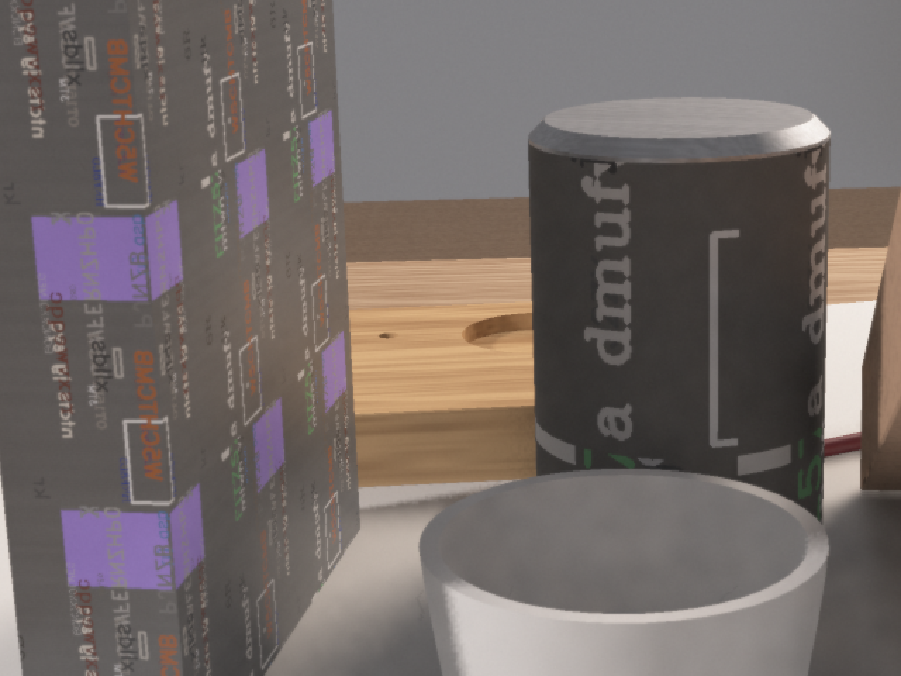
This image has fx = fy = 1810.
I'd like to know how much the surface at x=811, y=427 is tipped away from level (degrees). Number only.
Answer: 90
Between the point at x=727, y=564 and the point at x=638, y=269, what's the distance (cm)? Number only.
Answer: 7.0
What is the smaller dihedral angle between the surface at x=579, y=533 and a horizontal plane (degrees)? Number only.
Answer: 82
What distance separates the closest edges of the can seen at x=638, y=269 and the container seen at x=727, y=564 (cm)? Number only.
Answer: 1.4
